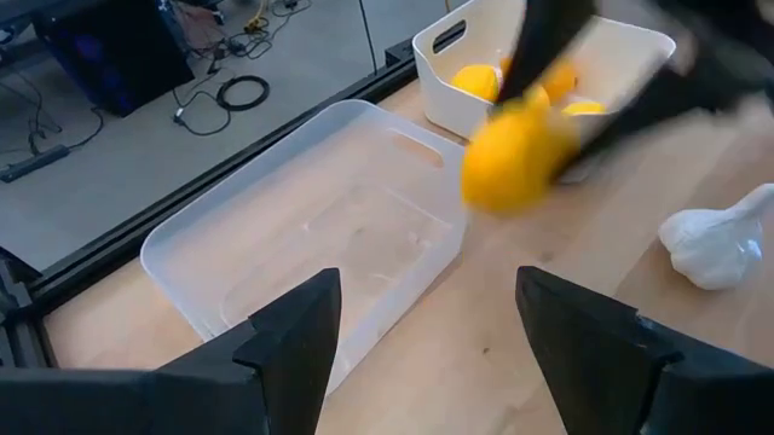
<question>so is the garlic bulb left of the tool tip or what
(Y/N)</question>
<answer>N</answer>
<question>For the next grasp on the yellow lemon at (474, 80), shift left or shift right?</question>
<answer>right</answer>
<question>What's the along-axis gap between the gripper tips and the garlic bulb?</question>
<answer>14cm</answer>
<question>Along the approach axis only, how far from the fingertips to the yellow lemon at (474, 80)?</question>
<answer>29cm</answer>
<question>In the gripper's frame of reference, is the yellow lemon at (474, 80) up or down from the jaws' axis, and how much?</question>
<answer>5cm up</answer>
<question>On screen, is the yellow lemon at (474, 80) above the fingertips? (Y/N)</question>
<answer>Y</answer>
